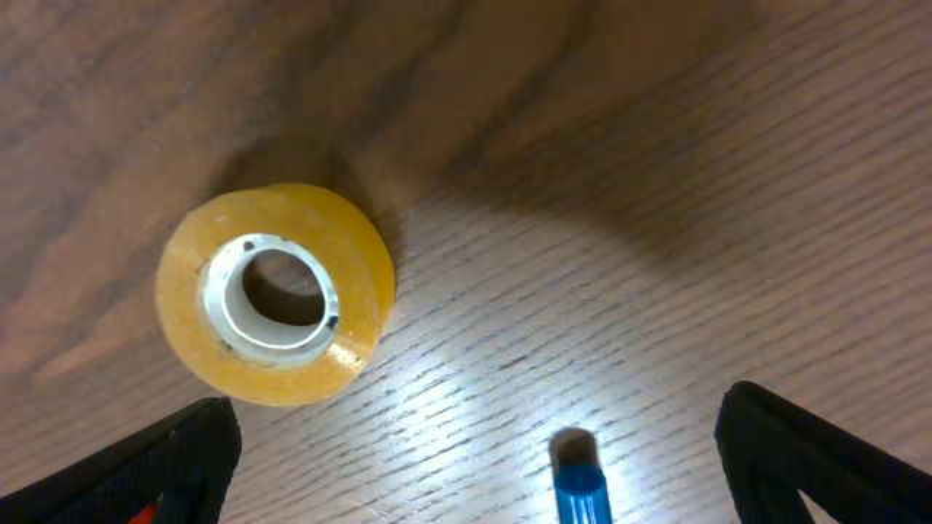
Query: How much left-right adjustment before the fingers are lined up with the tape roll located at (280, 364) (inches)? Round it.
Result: left by 2in
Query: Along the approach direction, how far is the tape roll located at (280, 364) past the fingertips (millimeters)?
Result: about 24mm
